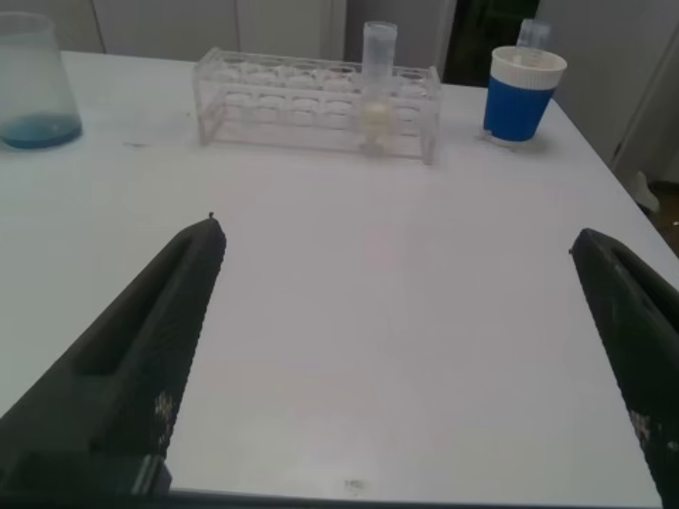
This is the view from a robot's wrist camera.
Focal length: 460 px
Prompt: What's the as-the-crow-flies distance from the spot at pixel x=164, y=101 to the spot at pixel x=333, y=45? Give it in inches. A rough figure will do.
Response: Roughly 25 inches.

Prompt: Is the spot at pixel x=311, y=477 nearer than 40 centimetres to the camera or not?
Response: Yep.

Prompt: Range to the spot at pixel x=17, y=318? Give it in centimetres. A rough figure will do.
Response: Roughly 29 centimetres.

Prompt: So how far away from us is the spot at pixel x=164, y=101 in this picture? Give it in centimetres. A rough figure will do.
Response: Roughly 55 centimetres.

